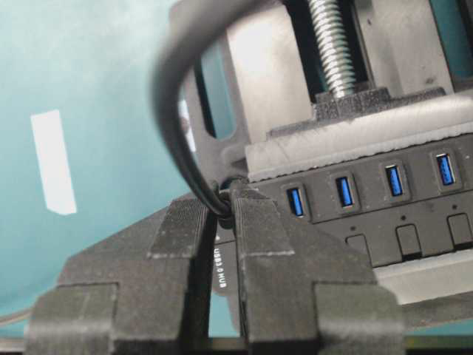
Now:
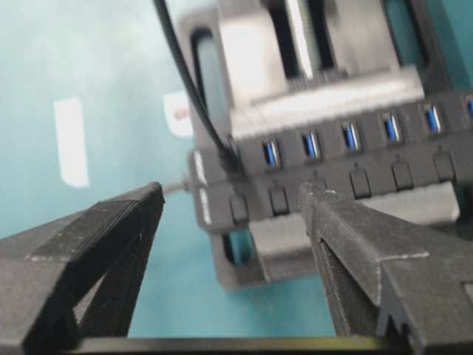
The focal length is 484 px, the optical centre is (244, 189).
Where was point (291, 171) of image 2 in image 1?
[323, 225]
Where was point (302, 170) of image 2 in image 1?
[337, 224]
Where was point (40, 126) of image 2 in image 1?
[14, 142]
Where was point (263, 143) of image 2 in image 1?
[288, 190]
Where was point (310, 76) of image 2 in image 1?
[341, 99]
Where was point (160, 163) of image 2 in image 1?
[159, 187]
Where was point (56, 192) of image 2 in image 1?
[41, 223]
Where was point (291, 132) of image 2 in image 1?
[321, 173]
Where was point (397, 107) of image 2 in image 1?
[453, 142]
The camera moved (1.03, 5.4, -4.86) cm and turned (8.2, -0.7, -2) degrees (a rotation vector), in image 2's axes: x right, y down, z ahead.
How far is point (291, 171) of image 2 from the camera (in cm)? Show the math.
In image 1: (323, 225)
Lens distortion: small
With the camera's turn undone = (323, 225) rotated by (-8.2, 0.7, 2) degrees = (328, 299)
Disparity in y = 299 - 171 = 128 px
Pixels from centre = 299 - 189 = 110 px
Depth = (focal length * move down - pixels from centre * move ahead) / disparity = (484 * 5.4 - 110 * (-4.86)) / 128 = (2613.6 - (-534.6)) / 128 = 3148.2 / 128 = 24.6 cm
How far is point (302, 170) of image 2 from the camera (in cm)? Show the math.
In image 1: (337, 224)
Lens distortion: small
With the camera's turn undone = (337, 224) rotated by (-8.2, 0.7, 2) degrees = (343, 298)
Disparity in y = 298 - 170 = 128 px
Pixels from centre = 298 - 189 = 109 px
Depth = (focal length * move down - pixels from centre * move ahead) / disparity = (484 * 5.4 - 109 * (-4.86)) / 128 = (2613.6 - (-529.74)) / 128 = 3143.34 / 128 = 24.6 cm
